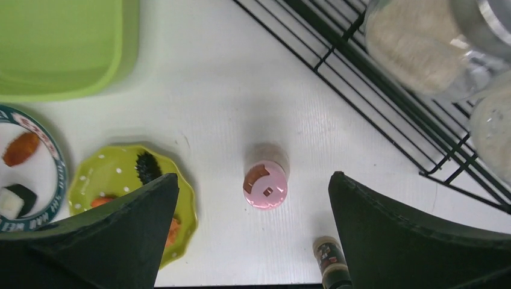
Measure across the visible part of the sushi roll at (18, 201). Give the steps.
Actual size ~ 4.9 cm
Edge pixels: (18, 184), (18, 217)
Size in pixels = 217 - 184 = 33 px
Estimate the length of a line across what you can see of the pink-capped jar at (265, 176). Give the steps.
Actual size ~ 4.6 cm
Edge pixels: (244, 174), (287, 178)
Size in pixels = sqrt((287 - 244)**2 + (178 - 174)**2) = 43 px
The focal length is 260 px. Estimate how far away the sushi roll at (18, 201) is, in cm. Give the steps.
Distance = focal length * actual size / size in pixels = 260 * 4.9 / 33 = 38.6 cm
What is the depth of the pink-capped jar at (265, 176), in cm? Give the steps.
Distance = focal length * actual size / size in pixels = 260 * 4.6 / 43 = 27.8 cm
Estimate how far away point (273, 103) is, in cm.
36.1
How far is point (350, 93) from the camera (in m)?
0.351
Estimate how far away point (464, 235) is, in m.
0.062
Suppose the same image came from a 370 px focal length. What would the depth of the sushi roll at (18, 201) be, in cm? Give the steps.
Distance = focal length * actual size / size in pixels = 370 * 4.9 / 33 = 54.9 cm
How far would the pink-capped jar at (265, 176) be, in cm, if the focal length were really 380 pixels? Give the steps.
Distance = focal length * actual size / size in pixels = 380 * 4.6 / 43 = 40.7 cm
